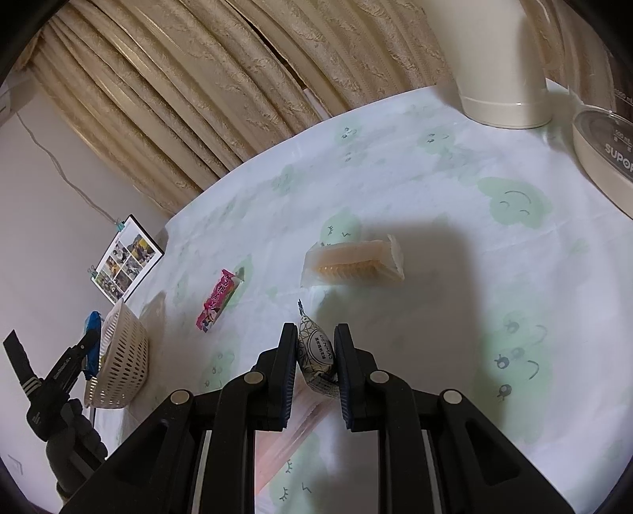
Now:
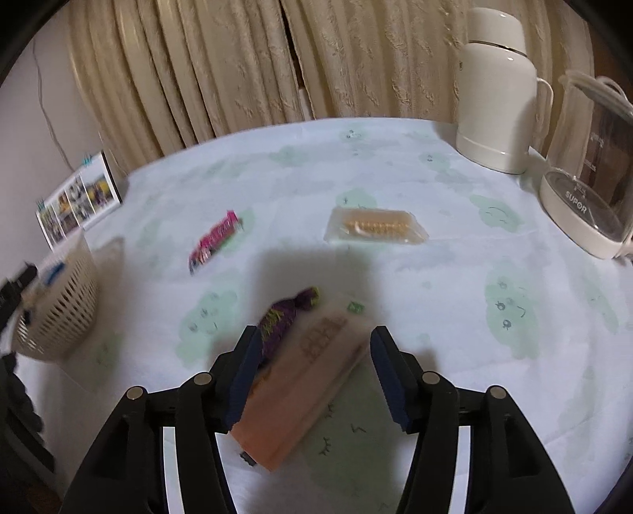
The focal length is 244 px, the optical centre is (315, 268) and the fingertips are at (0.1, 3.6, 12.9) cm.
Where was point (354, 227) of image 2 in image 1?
[326, 272]
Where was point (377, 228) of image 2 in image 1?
[349, 270]
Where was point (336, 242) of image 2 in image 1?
[315, 288]
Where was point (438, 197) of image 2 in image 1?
[435, 197]
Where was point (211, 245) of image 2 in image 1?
[213, 305]
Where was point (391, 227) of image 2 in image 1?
[363, 266]
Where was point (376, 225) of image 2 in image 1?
[348, 267]
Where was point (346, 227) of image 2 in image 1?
[319, 272]
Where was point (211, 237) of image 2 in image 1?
[213, 297]
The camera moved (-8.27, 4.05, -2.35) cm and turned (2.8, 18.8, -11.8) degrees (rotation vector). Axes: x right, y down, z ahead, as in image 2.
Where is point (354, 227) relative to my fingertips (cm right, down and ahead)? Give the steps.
In image 1: (326, 272)
Lens distortion: small
Corrected for the turn = (326, 272) rotated by (-2.8, -18.8, 11.8) degrees = (242, 278)
Disparity in x = 242 - 354 = -112 px
Pixels from centre = 242 - 315 = -73 px
Depth = (focal length * move right - pixels from centre * move ahead) / disparity = (244 * (-8.27) - (-73) * (-2.35)) / (-112) = (-2017.88 - 171.55) / (-112) = -2189.43 / (-112) = 19.5 cm
Right of the camera = (x - centre x) * depth / focal length = (354 - 315) * 19.5 / 244 = 3.1 cm
Down from the camera = (y - centre y) * depth / focal length = (227 - 268) * 19.5 / 244 = -3.3 cm
Offset = (right, down, depth) - fingertips = (3.1, -3.3, 19.5) - (0.1, 3.6, 12.9) = (3.0, -6.9, 6.6) cm
Between the fingers? no
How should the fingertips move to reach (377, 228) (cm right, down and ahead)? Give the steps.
In image 1: (349, 270)
Lens distortion: small
Corrected for the turn = (349, 270) rotated by (-2.8, -18.8, 11.8) degrees = (266, 281)
Disparity in x = 266 - 377 = -111 px
Pixels from centre = 266 - 315 = -49 px
Depth = (focal length * move right - pixels from centre * move ahead) / disparity = (244 * (-8.27) - (-49) * (-2.35)) / (-111) = (-2017.88 - 115.15) / (-111) = -2133.03 / (-111) = 19.2 cm
Right of the camera ~ 5.1 cm
Down from the camera ~ -3.3 cm
Offset = (right, down, depth) - fingertips = (5.1, -3.3, 19.2) - (0.1, 3.6, 12.9) = (5.0, -6.9, 6.3) cm
Between the fingers? no
